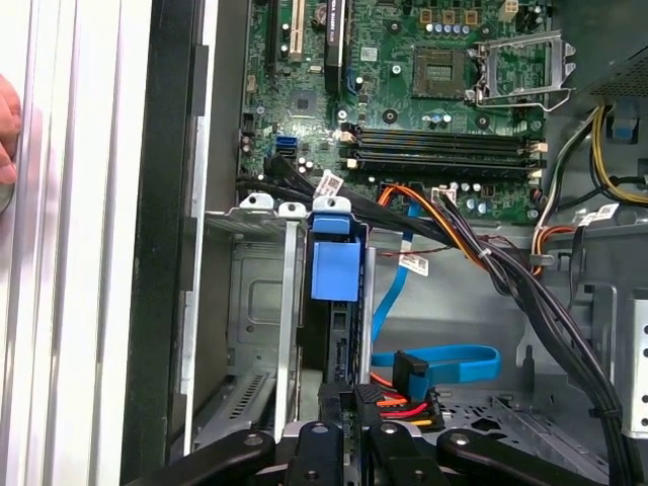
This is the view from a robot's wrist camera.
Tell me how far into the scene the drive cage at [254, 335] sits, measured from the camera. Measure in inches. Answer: About 13.2 inches.
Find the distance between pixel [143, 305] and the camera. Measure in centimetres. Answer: Pixel [143, 305] sits about 16.7 centimetres away.
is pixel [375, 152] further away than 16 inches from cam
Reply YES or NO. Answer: NO
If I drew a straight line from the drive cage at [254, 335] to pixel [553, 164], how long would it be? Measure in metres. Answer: Close to 0.287 metres.
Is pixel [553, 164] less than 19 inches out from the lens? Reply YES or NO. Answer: YES
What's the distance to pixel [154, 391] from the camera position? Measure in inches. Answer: Its depth is about 6.6 inches.
